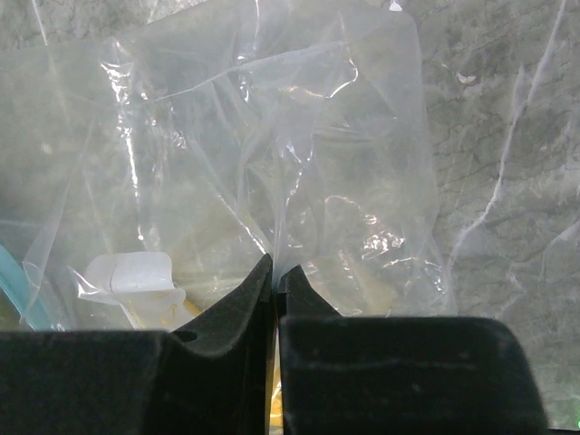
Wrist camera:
> Order the point at column 123, row 110 and the point at column 391, row 198 by distance to the camera: which is closest? Tell me briefly.
the point at column 391, row 198
> How far off is the point at column 102, row 100 from whoever took this picture? Tell me briefly.
The camera is 212 millimeters from the point at column 102, row 100.
> Which has the larger distance to the camera, the point at column 400, row 166 or the point at column 512, row 97? Tell me briefly.
The point at column 400, row 166, by depth.
> How far from the camera would you say the point at column 26, row 142 is? Tell me briefly.
Roughly 251 millimeters from the viewpoint.
